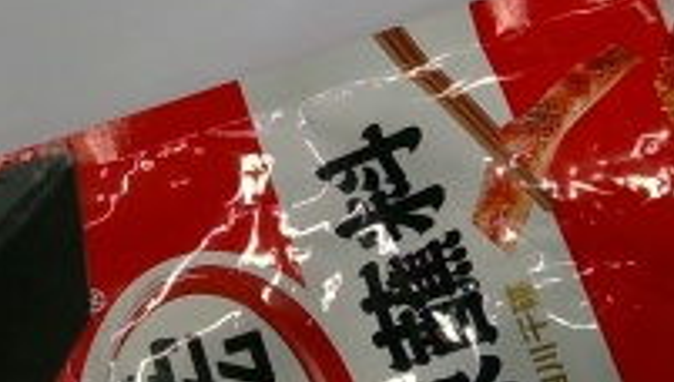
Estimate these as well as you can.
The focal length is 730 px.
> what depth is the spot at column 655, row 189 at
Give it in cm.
15.2
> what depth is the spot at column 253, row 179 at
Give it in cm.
17.4
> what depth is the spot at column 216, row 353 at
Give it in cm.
16.7
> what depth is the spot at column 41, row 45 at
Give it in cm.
19.2
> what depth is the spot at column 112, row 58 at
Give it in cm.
19.0
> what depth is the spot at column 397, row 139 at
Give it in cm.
16.9
